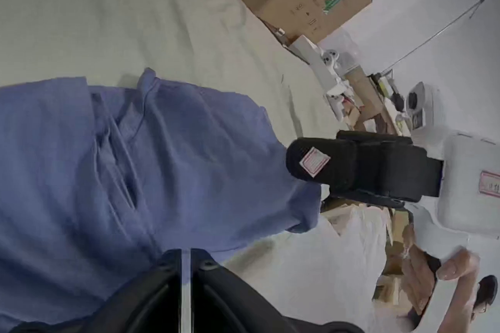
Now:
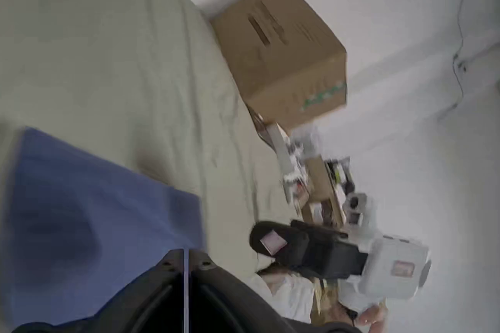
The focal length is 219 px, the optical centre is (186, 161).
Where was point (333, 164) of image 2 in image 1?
[376, 77]
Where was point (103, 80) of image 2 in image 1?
[30, 9]
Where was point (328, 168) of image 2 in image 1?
[372, 82]
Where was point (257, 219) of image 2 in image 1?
[301, 137]
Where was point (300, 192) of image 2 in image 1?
[350, 109]
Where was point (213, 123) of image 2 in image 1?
[211, 30]
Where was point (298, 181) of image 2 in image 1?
[344, 97]
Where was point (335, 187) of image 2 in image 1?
[384, 101]
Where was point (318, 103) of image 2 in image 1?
[340, 1]
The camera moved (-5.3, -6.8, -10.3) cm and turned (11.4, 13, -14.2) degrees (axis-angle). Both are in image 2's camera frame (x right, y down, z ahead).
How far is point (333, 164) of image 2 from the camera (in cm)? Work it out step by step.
In image 1: (376, 77)
Lens distortion: too large to triangulate
Depth by eye: about 232.7 cm
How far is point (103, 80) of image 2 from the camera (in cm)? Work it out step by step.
In image 1: (30, 9)
Lens distortion: too large to triangulate
Depth by eye: about 25.6 cm
